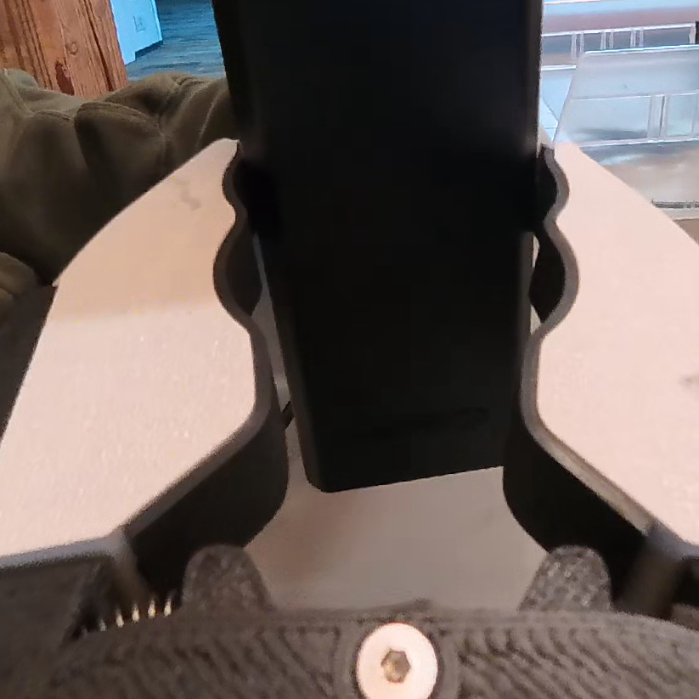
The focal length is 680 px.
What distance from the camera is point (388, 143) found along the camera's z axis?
0.345ft

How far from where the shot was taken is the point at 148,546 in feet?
0.232

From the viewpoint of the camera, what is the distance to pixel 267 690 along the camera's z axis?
0.185ft

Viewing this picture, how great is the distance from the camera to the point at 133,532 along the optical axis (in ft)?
0.230

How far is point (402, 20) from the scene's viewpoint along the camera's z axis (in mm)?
92

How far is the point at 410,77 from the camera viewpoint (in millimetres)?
98

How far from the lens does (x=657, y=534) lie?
0.067m

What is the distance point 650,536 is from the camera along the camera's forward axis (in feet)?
0.220
